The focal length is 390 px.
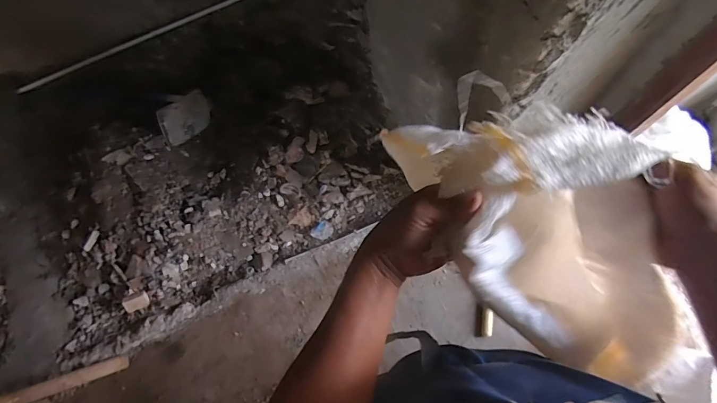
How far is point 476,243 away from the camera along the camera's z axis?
34.7 centimetres

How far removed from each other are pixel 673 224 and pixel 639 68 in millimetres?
593

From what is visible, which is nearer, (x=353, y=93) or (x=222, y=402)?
(x=222, y=402)

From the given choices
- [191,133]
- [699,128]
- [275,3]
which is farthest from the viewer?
[275,3]

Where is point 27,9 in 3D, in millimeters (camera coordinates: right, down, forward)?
(-1286, -746, 1512)

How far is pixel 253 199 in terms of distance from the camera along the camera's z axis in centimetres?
138.5

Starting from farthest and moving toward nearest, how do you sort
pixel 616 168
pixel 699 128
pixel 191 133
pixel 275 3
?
pixel 275 3
pixel 191 133
pixel 699 128
pixel 616 168

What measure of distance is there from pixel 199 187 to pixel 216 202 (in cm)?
11.8

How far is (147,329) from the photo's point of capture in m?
1.298

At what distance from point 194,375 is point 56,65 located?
1.405m

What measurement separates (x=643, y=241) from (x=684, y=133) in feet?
3.656

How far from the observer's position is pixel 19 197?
4.792 ft

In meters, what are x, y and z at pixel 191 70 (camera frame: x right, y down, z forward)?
(-0.687, -0.541, 1.603)

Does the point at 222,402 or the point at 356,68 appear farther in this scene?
the point at 356,68

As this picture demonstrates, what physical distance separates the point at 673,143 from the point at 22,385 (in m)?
2.191

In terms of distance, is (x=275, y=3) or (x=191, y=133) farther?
(x=275, y=3)

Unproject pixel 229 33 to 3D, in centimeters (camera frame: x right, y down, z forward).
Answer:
(-55.2, -71.7, 166.2)

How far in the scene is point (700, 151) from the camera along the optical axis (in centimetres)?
118.5

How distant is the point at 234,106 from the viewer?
160.5 cm

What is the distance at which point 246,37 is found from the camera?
1.664 metres

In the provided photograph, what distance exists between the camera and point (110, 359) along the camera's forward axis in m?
1.252

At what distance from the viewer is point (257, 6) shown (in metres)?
1.696

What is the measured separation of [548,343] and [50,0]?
207.0 cm
